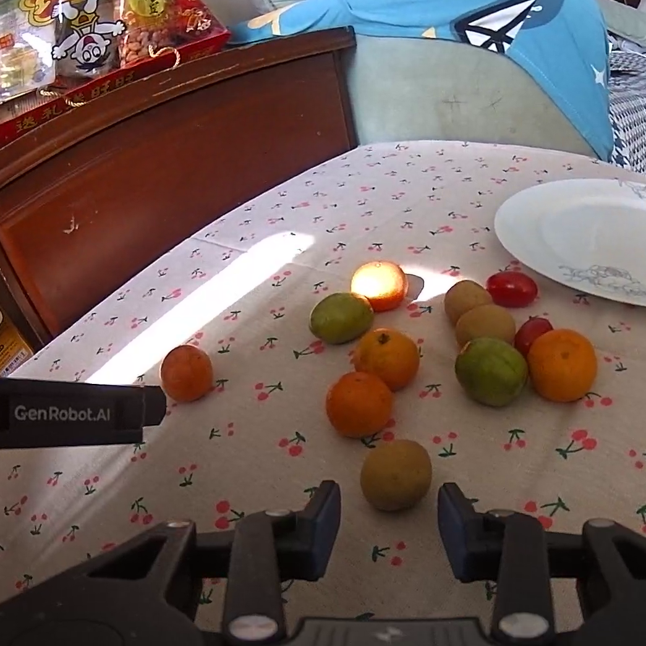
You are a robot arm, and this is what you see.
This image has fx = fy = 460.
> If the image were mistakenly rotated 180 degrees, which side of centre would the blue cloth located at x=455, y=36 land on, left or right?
left
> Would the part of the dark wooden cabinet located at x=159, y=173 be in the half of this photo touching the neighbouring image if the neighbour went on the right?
no
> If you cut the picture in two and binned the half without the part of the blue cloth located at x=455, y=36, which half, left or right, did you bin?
left
